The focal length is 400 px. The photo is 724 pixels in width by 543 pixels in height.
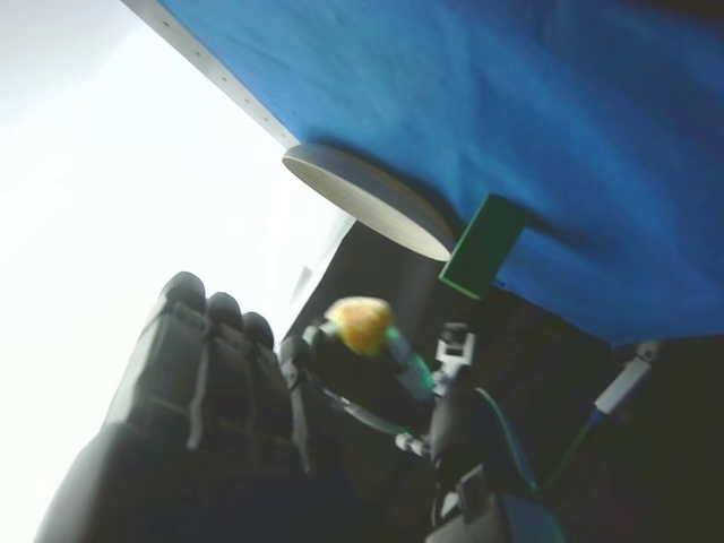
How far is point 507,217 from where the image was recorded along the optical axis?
0.205 meters

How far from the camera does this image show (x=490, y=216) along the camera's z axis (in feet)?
0.672

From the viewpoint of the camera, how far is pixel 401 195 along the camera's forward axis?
0.288m
